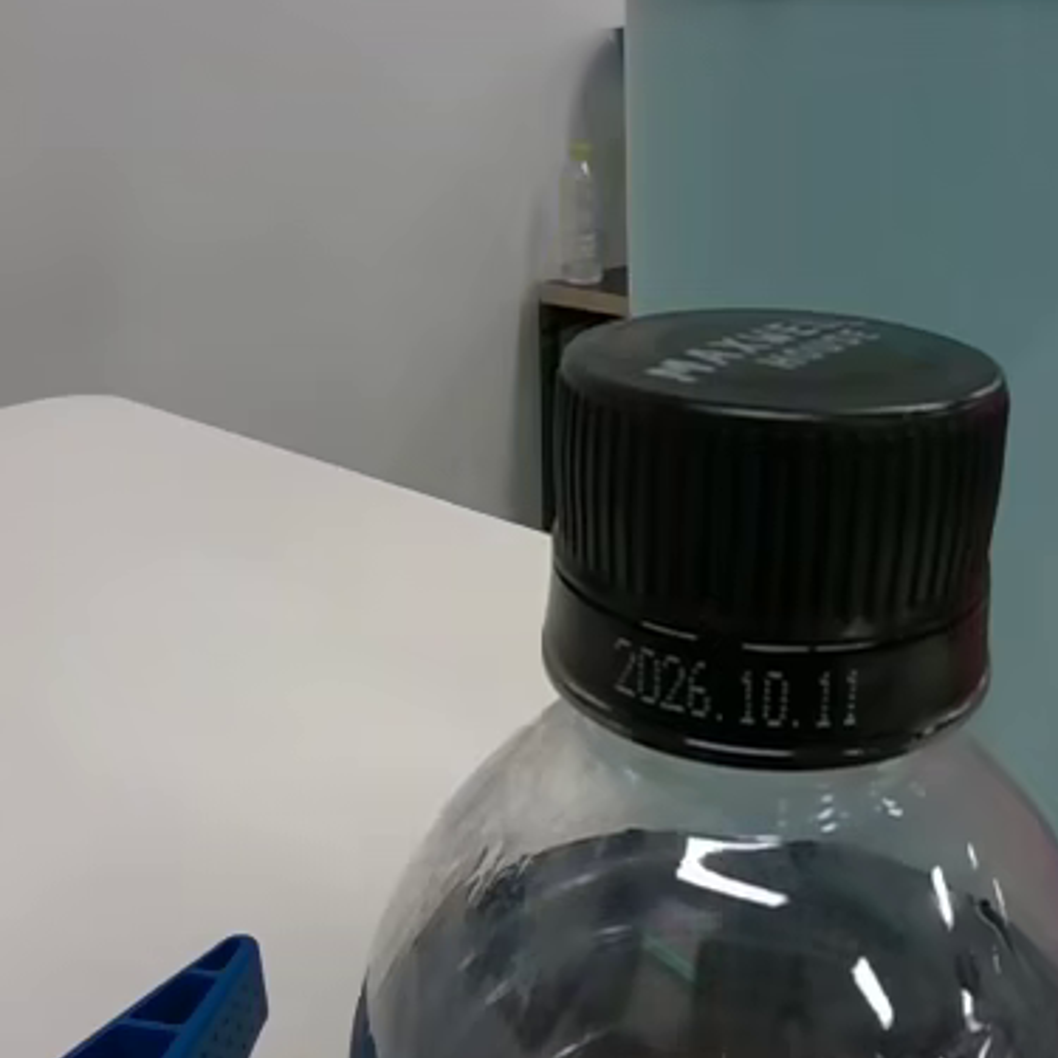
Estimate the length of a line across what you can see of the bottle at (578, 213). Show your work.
Real size ≈ 21.3 cm
Endpoints: (573, 142), (583, 283)
Apparent size = sqrt((583 - 573)^2 + (283 - 142)^2) = 141 px
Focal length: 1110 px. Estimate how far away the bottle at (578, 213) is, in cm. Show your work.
Distance from the camera = focal length * real size / apparent size = 1110 * 21.3 / 141 = 167.7 cm
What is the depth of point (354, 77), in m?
1.377
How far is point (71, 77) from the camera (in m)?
1.119
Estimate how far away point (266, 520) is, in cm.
53.2
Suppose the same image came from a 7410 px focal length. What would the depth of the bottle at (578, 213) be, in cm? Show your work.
Distance from the camera = focal length * real size / apparent size = 7410 * 21.3 / 141 = 1119.4 cm
